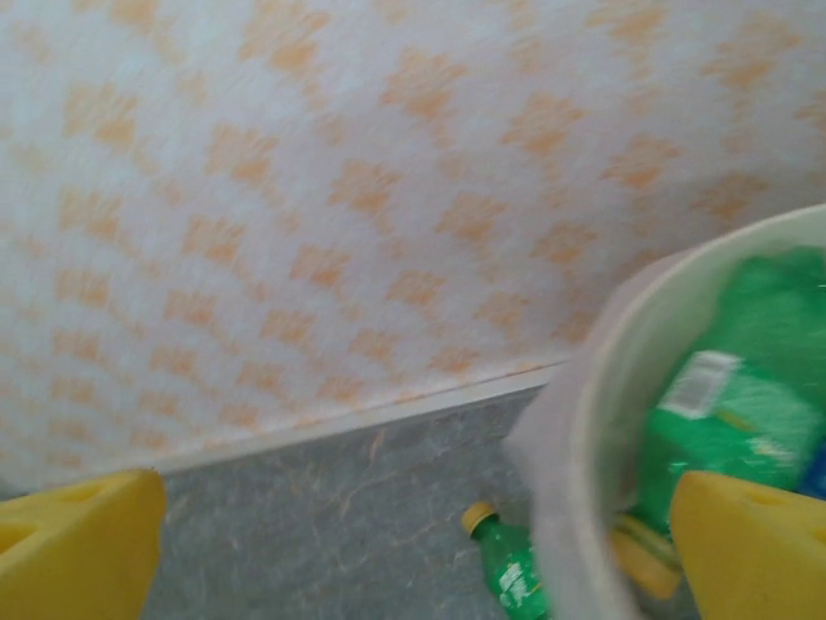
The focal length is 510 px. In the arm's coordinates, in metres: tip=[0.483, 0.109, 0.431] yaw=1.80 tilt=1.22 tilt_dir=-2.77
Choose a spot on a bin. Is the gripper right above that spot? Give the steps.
Bin: at (572, 444)
Spot straight below the gripper: below the image
Offset right in the image ~ 0.023 m
Offset up in the image ~ 0.058 m
Image right, in the arm's axes = (cos(yaw), sin(yaw)) = (cos(1.80), sin(1.80)) = (-0.227, 0.974)
Image up, in the arm's axes = (-sin(yaw), cos(yaw)) = (-0.974, -0.227)
Move = offset right * image right + offset up * image up = 0.023 * (-0.227, 0.974) + 0.058 * (-0.974, -0.227) = (-0.062, 0.009) m
Target = tip + move = (0.483, 0.109) + (-0.062, 0.009) = (0.421, 0.118) m
Length of the move = sqrt((-0.062)**2 + 0.009**2) = 0.063 m
Lined up (within 0.02 m)? 0.063 >= 0.02, so no
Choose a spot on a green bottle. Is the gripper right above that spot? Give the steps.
Green bottle: at (511, 580)
Spot straight below the gripper: below the image
Offset right in the image ~ -0.058 m
Offset up in the image ~ 0.069 m
Image right, in the arm's axes = (cos(yaw), sin(yaw)) = (cos(1.80), sin(1.80)) = (-0.227, 0.974)
Image up, in the arm's axes = (-sin(yaw), cos(yaw)) = (-0.974, -0.227)
Move = offset right * image right + offset up * image up = -0.058 * (-0.227, 0.974) + 0.069 * (-0.974, -0.227) = (-0.054, -0.072) m
Target = tip + move = (0.483, 0.109) + (-0.054, -0.072) = (0.429, 0.037) m
Length of the move = sqrt((-0.054)**2 + (-0.072)**2) = 0.090 m
Lined up (within 0.02 m)? 0.090 >= 0.02, so no
